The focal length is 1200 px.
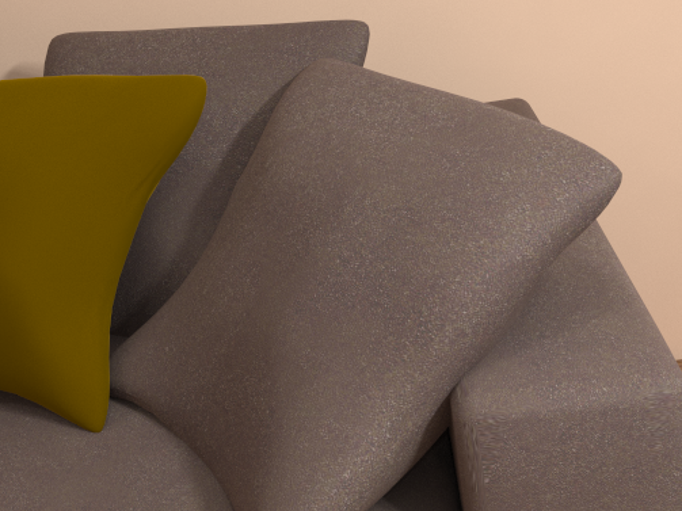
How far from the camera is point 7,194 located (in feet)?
5.84

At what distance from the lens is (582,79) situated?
2665 millimetres

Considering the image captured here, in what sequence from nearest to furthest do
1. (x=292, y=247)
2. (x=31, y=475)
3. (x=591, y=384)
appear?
(x=591, y=384)
(x=292, y=247)
(x=31, y=475)

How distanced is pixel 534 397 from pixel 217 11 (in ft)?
5.00

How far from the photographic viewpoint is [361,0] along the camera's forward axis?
2.60m

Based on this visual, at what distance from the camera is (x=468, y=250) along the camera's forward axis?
1.37m

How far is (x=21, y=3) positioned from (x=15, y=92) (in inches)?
29.0

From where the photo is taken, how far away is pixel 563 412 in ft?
4.37

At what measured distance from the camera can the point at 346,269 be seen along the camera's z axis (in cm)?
145

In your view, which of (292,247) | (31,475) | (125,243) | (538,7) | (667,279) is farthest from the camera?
(667,279)

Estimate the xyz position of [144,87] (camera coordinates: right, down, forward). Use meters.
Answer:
(-0.30, -0.26, 1.82)

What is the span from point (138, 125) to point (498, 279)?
68cm

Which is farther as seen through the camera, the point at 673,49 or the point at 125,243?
the point at 673,49

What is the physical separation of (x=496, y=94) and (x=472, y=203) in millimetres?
1324

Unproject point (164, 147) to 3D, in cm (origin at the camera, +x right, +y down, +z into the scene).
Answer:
(-27, -16, 179)

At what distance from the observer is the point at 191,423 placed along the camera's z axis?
167cm

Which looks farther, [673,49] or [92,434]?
[673,49]

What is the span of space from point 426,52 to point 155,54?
0.75 metres

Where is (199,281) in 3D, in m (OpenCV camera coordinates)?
(-0.21, 0.04, 1.74)

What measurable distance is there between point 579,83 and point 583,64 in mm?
43

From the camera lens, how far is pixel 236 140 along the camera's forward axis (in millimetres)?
1956

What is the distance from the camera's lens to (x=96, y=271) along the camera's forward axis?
1792mm

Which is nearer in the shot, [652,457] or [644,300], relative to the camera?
[652,457]
